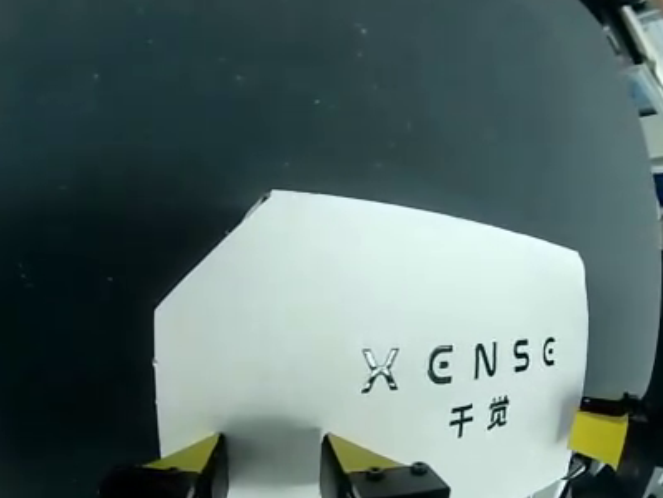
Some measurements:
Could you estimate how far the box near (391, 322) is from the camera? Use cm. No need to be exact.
about 13 cm
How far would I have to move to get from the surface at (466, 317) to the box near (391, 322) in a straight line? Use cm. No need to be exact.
about 4 cm
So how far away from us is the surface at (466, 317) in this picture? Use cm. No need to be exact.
about 14 cm
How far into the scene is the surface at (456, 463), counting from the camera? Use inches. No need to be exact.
about 5 in
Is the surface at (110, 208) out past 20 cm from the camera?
no
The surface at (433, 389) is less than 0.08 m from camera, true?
no
